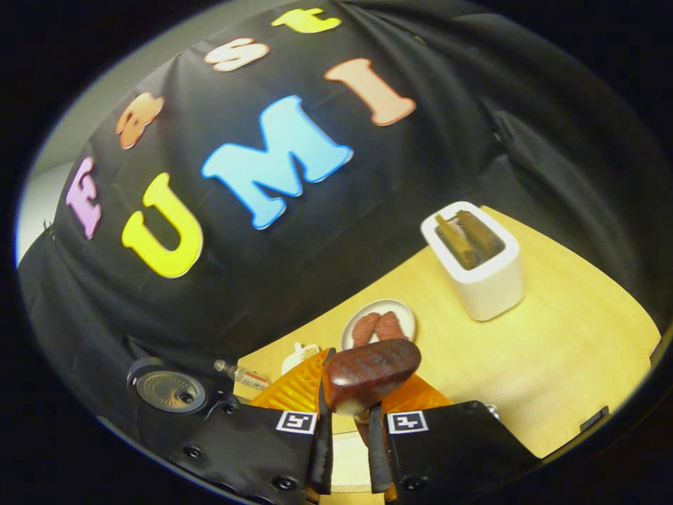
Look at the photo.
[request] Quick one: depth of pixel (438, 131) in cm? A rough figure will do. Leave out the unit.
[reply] 59
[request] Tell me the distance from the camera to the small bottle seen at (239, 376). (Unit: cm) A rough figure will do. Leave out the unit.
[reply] 53
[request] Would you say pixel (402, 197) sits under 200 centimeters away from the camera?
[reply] Yes.
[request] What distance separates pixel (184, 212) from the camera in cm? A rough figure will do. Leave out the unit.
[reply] 54
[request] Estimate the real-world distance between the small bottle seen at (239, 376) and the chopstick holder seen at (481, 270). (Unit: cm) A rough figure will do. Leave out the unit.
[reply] 69
